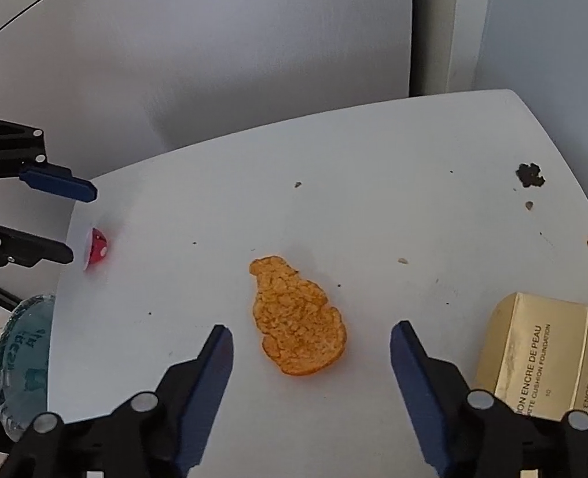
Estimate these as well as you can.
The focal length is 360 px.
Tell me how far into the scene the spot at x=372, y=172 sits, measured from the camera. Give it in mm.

190mm

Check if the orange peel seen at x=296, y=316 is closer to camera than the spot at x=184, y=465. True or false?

False

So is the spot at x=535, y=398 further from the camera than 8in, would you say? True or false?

False

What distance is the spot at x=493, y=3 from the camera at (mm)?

201mm

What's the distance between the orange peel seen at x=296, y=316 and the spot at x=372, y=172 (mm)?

90mm

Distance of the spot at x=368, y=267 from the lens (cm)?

16.6cm

